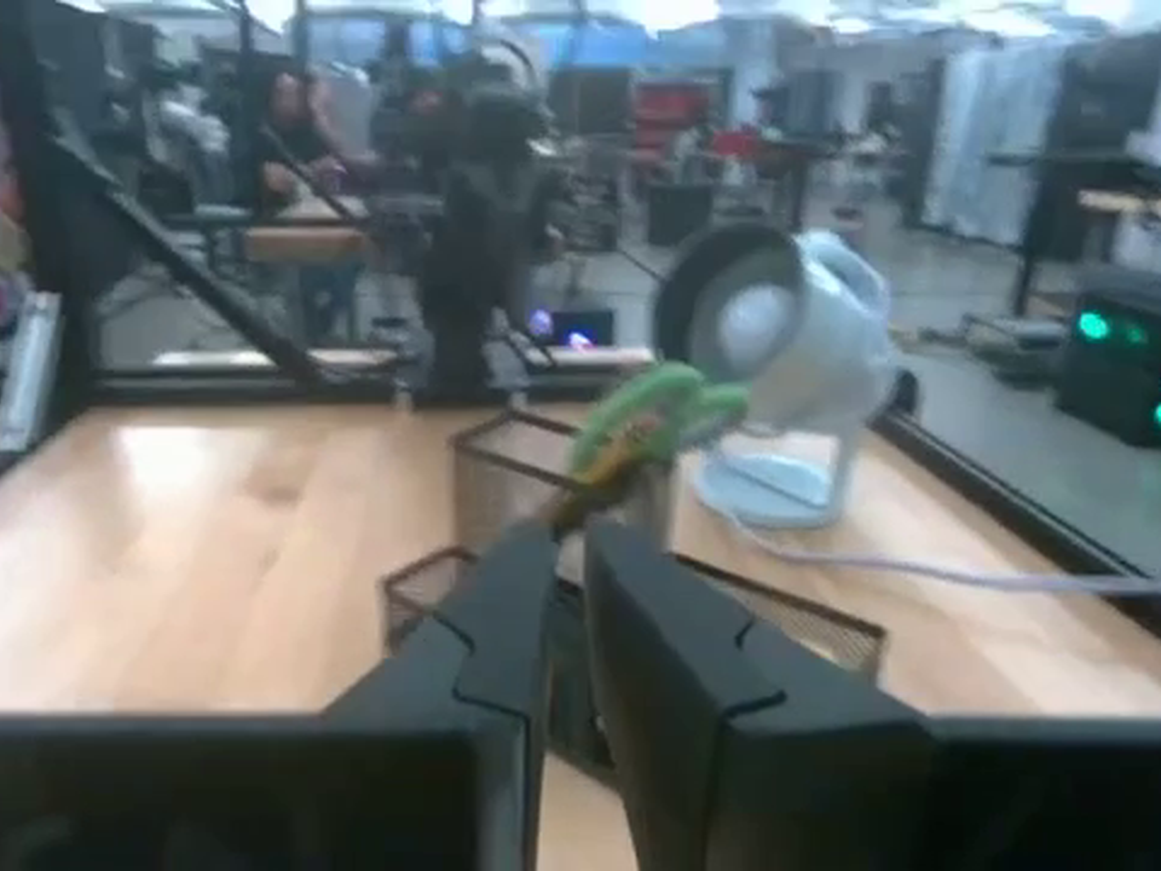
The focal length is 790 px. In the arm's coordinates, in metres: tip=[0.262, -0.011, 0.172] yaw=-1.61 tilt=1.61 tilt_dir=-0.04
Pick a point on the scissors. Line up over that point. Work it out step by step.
Scissors: pixel (671, 412)
Spot straight below the gripper: below the picture
Error right in the picture: about 0.058 m
Error up in the picture: about 0.204 m
Picture right, in the arm's axes = (cos(yaw), sin(yaw)) = (cos(-1.61), sin(-1.61)) = (-0.039, -0.999)
Picture up, in the arm's axes = (-sin(yaw), cos(yaw)) = (0.999, -0.039)
Move = error right * picture right + error up * picture up = 0.058 * (-0.039, -0.999) + 0.204 * (0.999, -0.039) = (0.202, -0.066) m
New position = tip + move = (0.262, -0.011) + (0.202, -0.066) = (0.464, -0.077) m
Length of the move = sqrt(0.202^2 + (-0.066)^2) = 0.213 m
Lined up already (within 0.02 m)? 0.213 >= 0.02, so no
